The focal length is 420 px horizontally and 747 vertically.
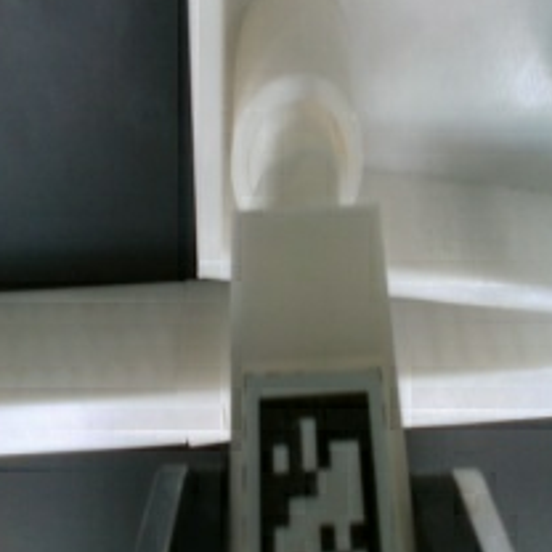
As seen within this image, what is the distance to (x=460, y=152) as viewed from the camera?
0.461 feet

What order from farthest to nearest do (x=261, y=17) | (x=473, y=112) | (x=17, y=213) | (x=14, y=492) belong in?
(x=14, y=492), (x=17, y=213), (x=473, y=112), (x=261, y=17)

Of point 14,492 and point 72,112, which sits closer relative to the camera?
point 72,112

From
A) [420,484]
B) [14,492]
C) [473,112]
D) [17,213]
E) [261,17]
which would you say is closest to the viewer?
[420,484]

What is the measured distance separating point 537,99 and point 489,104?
1.5 cm

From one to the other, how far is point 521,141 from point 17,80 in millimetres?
161

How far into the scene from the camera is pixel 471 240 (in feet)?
0.435

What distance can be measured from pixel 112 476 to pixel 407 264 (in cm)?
18.4

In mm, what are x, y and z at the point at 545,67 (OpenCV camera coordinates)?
(83, -36, 127)

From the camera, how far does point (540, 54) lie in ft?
0.410

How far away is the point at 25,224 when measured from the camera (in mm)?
156

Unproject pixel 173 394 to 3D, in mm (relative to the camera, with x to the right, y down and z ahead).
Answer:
(-37, 24, 153)

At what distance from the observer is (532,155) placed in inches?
5.53

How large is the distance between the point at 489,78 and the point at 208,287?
0.109 metres

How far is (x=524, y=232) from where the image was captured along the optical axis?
0.134 m

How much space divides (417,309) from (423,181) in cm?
3.0

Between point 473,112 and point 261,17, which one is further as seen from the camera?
point 473,112

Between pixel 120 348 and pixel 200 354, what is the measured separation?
0.100 ft

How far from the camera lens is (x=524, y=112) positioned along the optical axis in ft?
0.439

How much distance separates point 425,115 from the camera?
134mm

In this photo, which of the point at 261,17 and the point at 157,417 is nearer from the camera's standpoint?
the point at 261,17

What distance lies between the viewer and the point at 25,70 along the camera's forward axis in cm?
12.9

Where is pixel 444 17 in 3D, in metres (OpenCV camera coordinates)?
(0.049, -0.042, 0.120)
